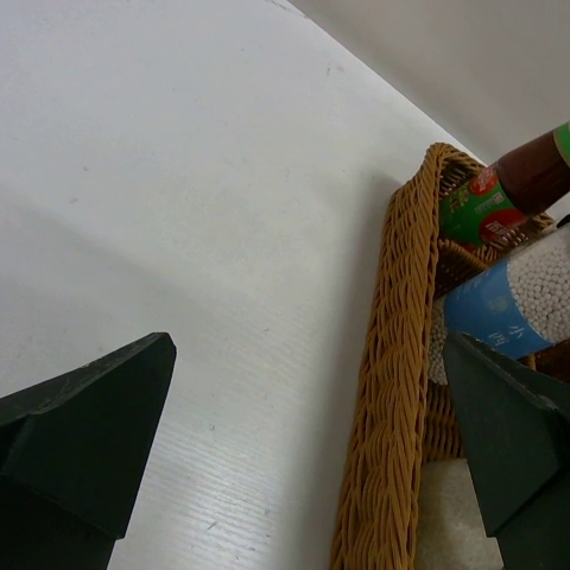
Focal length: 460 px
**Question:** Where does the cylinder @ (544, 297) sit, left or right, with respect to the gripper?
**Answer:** Right

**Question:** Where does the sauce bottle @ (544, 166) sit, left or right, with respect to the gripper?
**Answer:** Right

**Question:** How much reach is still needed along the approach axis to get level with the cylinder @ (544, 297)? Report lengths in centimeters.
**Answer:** 7.5 centimeters

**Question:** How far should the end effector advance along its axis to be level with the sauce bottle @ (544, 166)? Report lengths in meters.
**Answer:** 0.188 meters

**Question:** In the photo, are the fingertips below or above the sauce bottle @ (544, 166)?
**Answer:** Below

